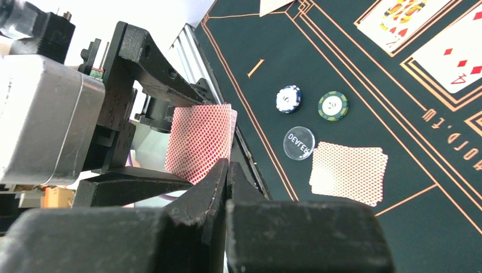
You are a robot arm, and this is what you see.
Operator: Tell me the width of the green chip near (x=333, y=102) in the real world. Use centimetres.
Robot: Around 3.9 centimetres across.
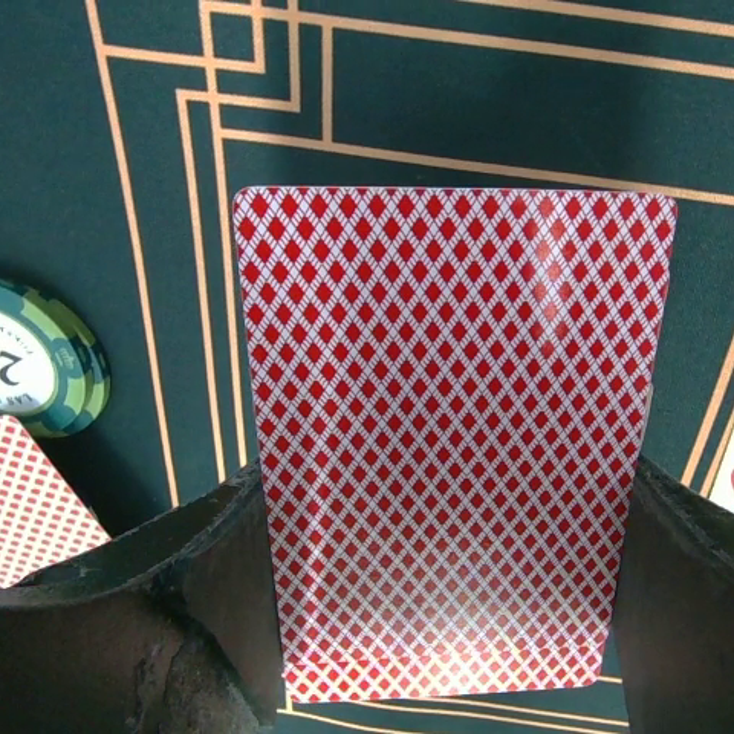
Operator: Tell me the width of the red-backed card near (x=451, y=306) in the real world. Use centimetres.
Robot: Around 6.0 centimetres across.
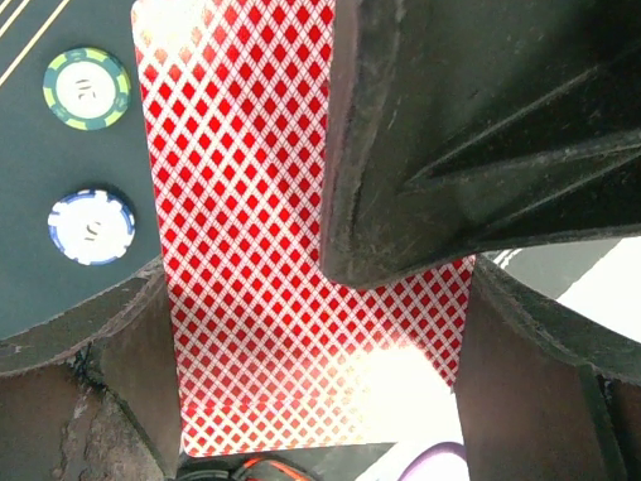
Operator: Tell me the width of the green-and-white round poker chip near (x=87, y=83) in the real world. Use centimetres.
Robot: Around 4.0 centimetres across.
